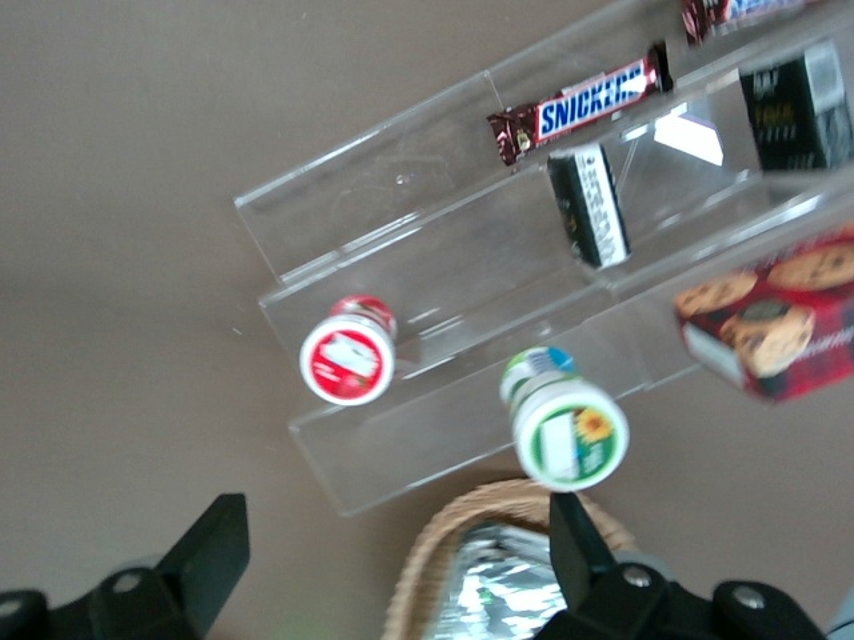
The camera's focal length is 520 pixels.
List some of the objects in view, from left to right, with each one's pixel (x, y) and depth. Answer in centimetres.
- clear acrylic display rack: [419, 212]; 45.3 cm
- silver foil package: [502, 584]; 47.4 cm
- Snickers candy bar: [518, 131]; 40.2 cm
- woven basket: [521, 503]; 49.4 cm
- Snickers candy bar: [581, 178]; 31.6 cm
- red cookie box: [779, 326]; 24.6 cm
- small black box: [799, 118]; 30.8 cm

